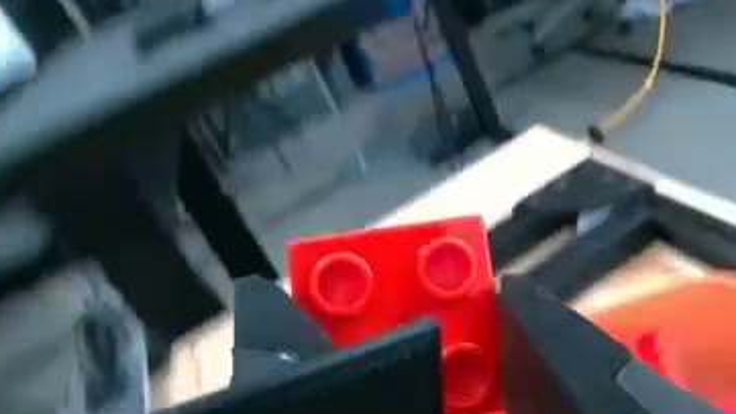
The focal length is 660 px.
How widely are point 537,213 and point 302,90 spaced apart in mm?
2975

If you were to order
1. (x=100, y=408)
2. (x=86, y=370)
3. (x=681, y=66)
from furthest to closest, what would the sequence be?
(x=681, y=66) → (x=86, y=370) → (x=100, y=408)

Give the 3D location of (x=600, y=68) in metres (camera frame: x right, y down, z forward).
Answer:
(0.955, -0.569, 2.604)

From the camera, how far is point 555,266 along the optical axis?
1.115 feet

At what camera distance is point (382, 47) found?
3040 millimetres

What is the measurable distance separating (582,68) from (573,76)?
0.066 metres

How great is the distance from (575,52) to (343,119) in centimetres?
114.7

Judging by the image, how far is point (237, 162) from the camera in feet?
11.074

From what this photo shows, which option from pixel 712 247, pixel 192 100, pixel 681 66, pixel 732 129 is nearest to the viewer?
pixel 712 247

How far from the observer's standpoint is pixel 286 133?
336.8 cm

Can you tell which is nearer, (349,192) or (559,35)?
(349,192)

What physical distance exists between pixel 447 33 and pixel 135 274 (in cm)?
177.3

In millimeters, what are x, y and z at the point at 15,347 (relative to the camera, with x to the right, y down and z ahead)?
(-293, 117, 590)

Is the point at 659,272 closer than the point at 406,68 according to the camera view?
Yes

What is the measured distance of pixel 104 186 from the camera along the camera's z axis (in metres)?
0.649

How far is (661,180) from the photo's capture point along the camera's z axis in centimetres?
35.9

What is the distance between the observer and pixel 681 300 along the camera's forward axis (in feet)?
0.775

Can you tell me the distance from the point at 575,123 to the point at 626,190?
2072 mm

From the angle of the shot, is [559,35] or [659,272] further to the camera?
[559,35]

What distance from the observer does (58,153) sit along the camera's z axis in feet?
2.046

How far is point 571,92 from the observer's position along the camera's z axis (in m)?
2.538

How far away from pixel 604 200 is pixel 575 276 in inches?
2.13

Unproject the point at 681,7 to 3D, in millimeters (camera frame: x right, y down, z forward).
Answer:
(1400, -892, 2778)
